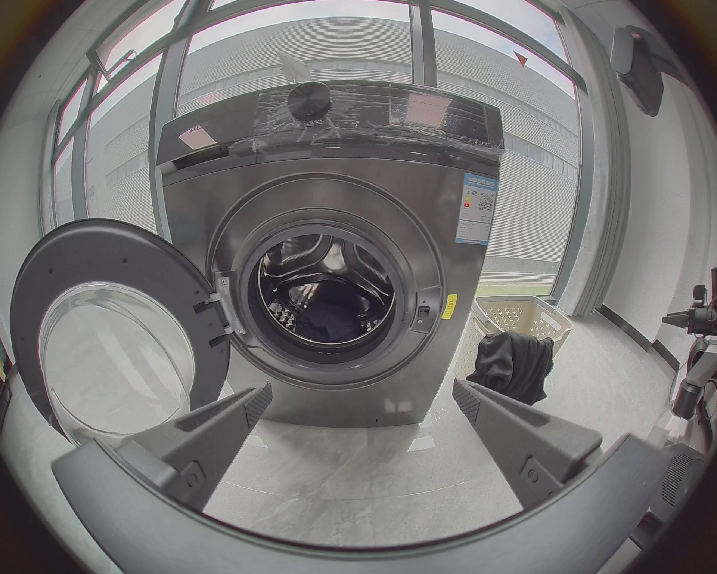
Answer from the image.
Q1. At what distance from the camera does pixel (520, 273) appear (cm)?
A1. 125.9 centimeters

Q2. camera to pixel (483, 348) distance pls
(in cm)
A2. 49.6 centimeters

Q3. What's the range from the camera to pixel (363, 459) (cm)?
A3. 46.6 centimeters

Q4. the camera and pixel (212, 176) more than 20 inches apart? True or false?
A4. False

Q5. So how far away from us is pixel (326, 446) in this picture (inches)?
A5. 19.8 inches

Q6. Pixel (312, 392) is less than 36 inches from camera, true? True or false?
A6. True

